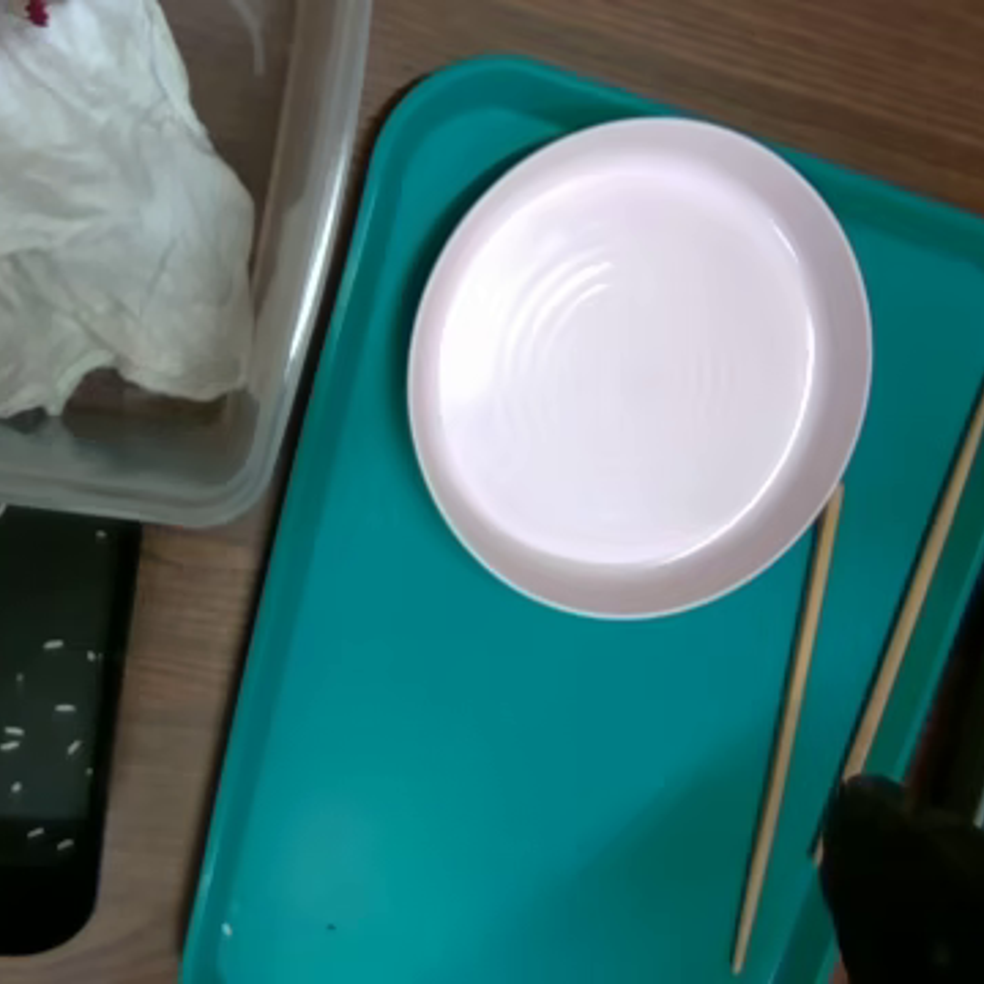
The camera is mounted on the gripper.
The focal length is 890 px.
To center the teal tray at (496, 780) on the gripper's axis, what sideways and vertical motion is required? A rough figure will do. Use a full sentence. The alignment correction needed for the teal tray at (496, 780) in the gripper's frame is 4 cm right and 20 cm down.
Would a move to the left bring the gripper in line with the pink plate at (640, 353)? no
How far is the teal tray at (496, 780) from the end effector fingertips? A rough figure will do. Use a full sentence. The teal tray lies roughly 30 cm from the fingertips.
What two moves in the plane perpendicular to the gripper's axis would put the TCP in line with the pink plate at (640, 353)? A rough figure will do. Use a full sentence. In the tool frame, pointing the fingers straight at the pink plate at (640, 353) calls for a shift of 9 cm right and 3 cm down.
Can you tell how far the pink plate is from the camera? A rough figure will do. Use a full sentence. The z-distance from the camera to the pink plate is 35 cm.
